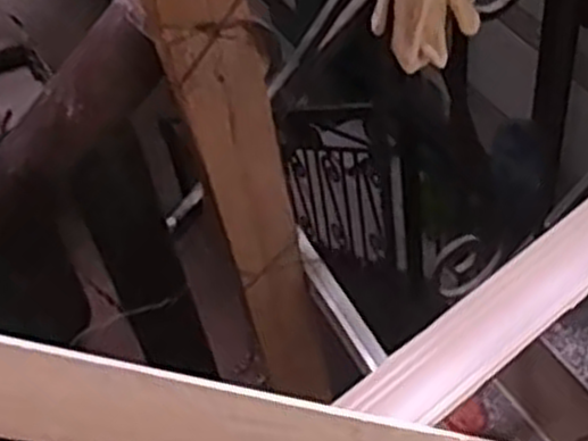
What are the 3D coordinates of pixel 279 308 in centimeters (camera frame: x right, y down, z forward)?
(-1.2, 8.1, 83.6)

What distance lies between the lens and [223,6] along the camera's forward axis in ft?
1.945

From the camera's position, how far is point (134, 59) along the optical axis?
0.658 metres

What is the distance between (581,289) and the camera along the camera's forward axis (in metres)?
0.743

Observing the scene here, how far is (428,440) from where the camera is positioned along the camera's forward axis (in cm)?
34.8

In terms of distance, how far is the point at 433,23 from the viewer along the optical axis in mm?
683

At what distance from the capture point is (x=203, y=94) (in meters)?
0.639

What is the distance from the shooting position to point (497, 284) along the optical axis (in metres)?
0.752

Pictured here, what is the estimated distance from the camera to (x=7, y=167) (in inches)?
27.09

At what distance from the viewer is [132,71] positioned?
0.663 meters

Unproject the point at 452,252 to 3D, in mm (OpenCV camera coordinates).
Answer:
(186, 38, 1030)

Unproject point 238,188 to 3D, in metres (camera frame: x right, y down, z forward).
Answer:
(-0.042, -0.026, 0.715)
